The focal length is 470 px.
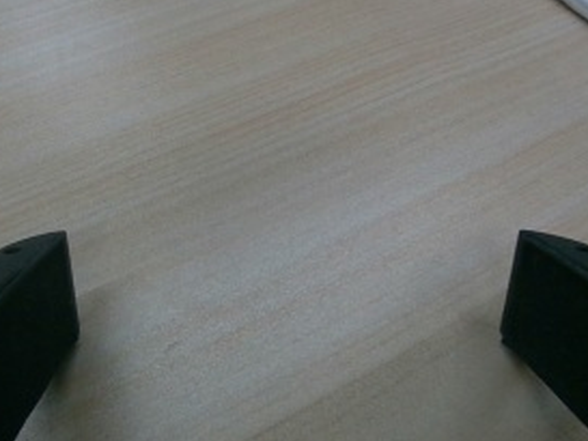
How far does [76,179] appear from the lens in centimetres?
11.4

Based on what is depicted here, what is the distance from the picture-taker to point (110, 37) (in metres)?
0.141

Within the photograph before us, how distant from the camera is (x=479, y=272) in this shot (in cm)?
11.2

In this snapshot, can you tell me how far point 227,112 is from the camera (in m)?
0.129

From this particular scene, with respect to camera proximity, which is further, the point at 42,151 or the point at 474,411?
the point at 42,151

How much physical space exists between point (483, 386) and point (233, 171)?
74mm

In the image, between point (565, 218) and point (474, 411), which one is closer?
point (474, 411)

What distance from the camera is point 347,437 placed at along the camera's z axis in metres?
0.091

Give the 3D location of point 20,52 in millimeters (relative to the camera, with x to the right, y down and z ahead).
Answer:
(-84, -52, 135)

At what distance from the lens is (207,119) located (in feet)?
0.418

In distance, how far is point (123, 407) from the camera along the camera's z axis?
0.089 m

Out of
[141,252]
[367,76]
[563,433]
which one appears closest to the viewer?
[563,433]

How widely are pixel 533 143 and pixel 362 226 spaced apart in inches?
2.22

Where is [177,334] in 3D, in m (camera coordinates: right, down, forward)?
(-0.025, 0.024, 0.098)

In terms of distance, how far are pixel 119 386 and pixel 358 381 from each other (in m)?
0.048

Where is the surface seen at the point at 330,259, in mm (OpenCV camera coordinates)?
(8, 9, 110)

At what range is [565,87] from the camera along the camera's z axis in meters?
0.145

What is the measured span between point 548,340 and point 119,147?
0.104 metres

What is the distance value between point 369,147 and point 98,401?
0.089m

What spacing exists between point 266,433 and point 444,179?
76 millimetres

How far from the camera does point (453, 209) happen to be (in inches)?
4.70

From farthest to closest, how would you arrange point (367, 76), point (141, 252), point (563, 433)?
point (367, 76)
point (141, 252)
point (563, 433)

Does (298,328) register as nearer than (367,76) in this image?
Yes
